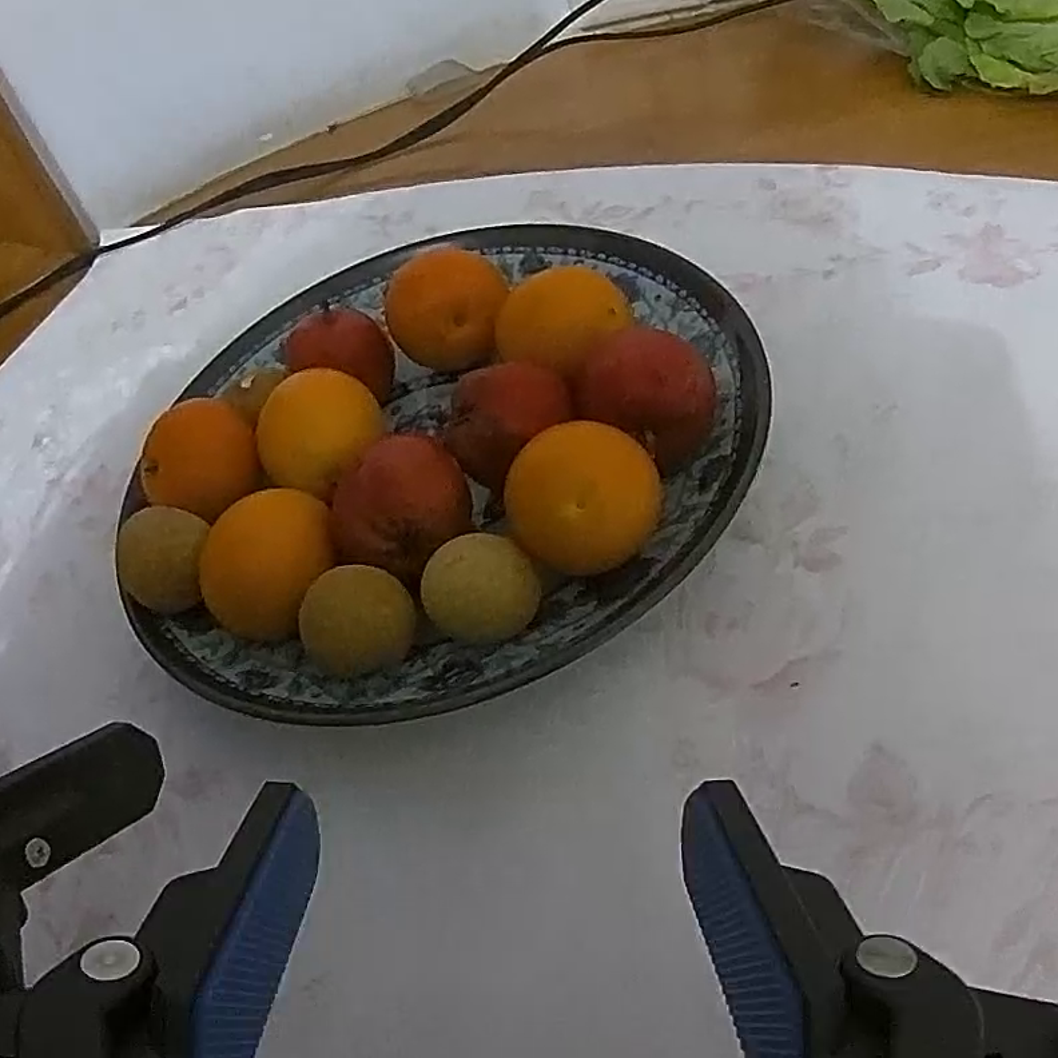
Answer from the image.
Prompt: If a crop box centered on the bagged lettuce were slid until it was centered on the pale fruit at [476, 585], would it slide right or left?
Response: Left

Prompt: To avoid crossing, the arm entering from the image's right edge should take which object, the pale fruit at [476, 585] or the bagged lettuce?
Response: The bagged lettuce

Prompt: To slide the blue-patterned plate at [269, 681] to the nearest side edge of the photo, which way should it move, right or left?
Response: Left

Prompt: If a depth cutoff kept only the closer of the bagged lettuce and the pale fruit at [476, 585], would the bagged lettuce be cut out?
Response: Yes

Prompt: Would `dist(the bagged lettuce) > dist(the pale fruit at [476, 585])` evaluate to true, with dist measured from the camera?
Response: Yes

